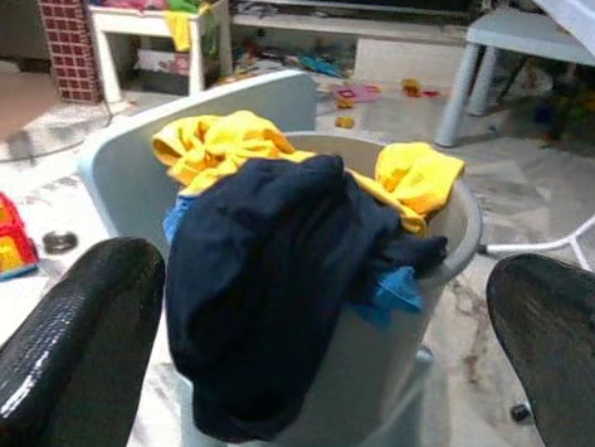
Query: Compute the depth of pixel column 59, row 312 in camera coordinates. In mm, please.
Result: 68 mm, roughly.
Query: Is pixel column 576, row 314 more distant from the camera than 120 mm? (yes/no)
Result: No
Query: For pixel column 312, row 163 and pixel column 222, row 124, whose distance to the camera is larger?
Result: It's pixel column 222, row 124.
Query: For this photo, is pixel column 152, row 329 or pixel column 342, row 442 closer to the camera?
Result: Pixel column 152, row 329 is in front.
Query: distance camera pixel column 184, row 171
In mm, please.
Result: That's 535 mm.
Query: What's the straight distance from pixel column 342, row 442 over to pixel column 59, row 312 in mm?
Result: It's about 614 mm.
